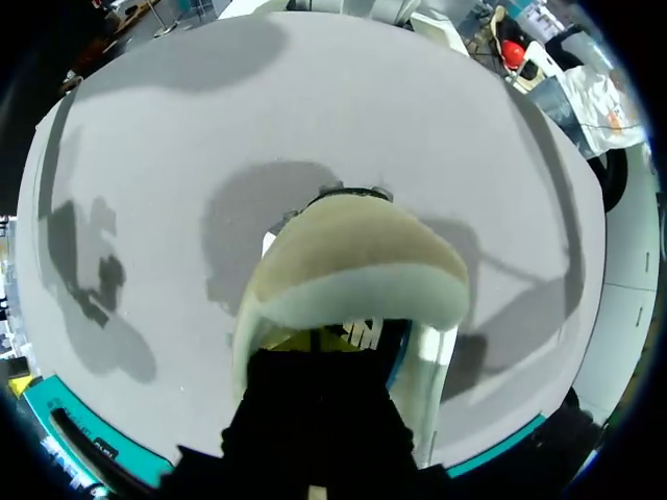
Query: Please tell me the depth of pixel (239, 233) as seen from the camera. Use inches. No need to be exact. Just the number.
Result: 6
Query: distance from pixel (212, 251) to pixel (173, 130)? Use inches. No need to be exact. Just the number.
Result: 5
Query: how far away is pixel (498, 276) from pixel (468, 269)
Use inches. No need to be exact. Just the number.
Result: 2
Query: depth of pixel (498, 276)
Use inches. No need to be exact. Just the number.
Result: 6
Query: Report the depth value at pixel (173, 130). Use inches. No need to be exact. Just the number.
Result: 5
